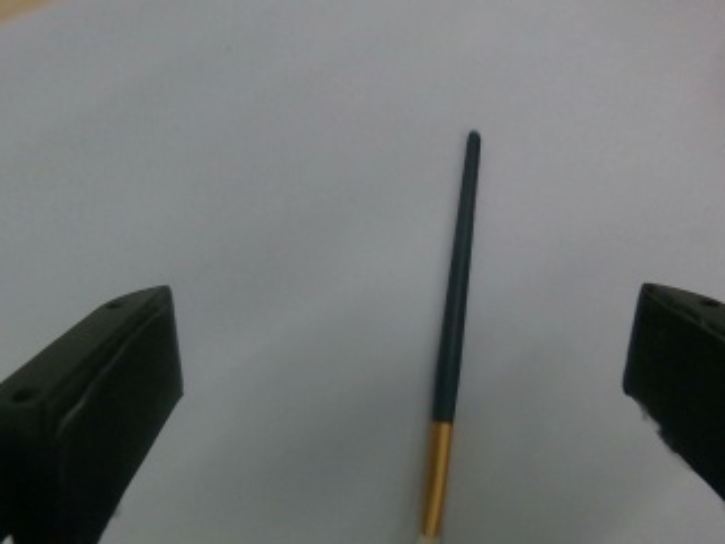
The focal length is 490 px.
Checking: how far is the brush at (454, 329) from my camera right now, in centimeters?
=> 17.7
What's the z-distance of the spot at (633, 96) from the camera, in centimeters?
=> 20.7
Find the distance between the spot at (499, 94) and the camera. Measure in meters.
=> 0.201
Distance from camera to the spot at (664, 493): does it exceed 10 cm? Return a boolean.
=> True
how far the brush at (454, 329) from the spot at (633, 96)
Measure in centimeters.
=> 12.7
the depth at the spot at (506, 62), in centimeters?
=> 20.4
